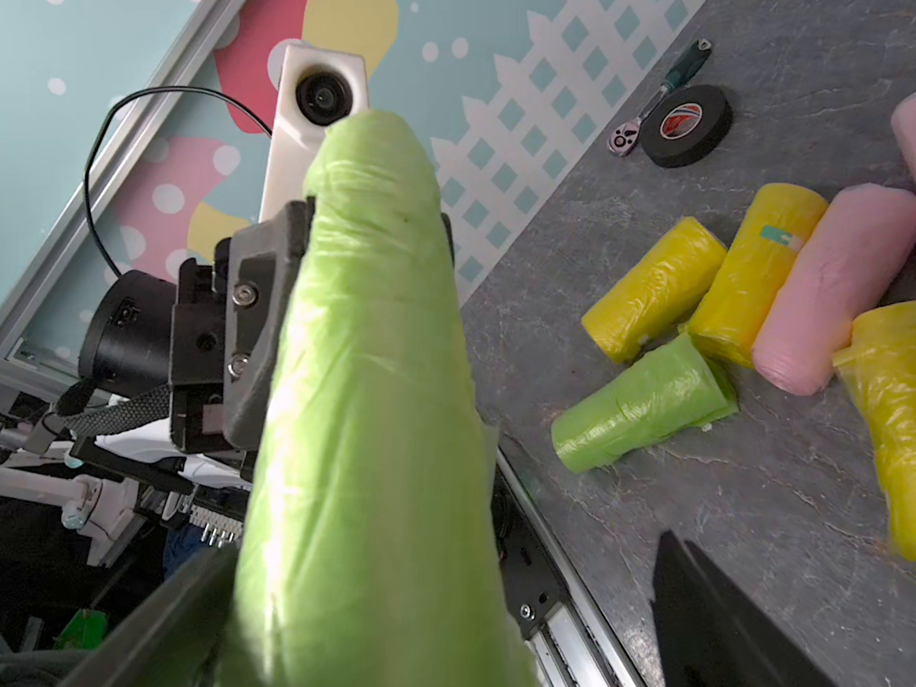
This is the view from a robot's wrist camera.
Poking the yellow roll at (667, 282) so it moves toward the image's vertical centre line: right or left side?
right
If this photo were flipped top to bottom, which half would the yellow roll at (667, 282) appear in, left or right?
right
